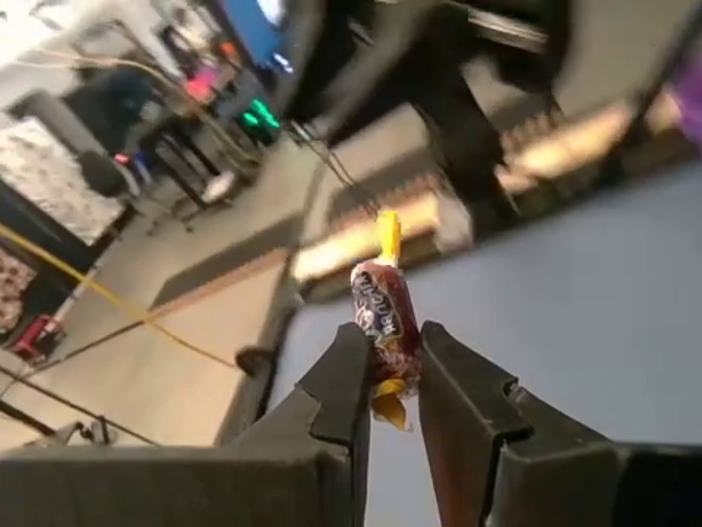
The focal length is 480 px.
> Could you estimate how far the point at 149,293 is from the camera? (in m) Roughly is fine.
around 4.33 m
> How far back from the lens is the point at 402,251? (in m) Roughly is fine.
around 0.73 m
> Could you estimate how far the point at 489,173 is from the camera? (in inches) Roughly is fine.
around 24 in
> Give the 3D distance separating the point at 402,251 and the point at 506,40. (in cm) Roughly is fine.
around 52 cm
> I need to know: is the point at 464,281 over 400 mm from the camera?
yes
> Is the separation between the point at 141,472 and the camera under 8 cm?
yes
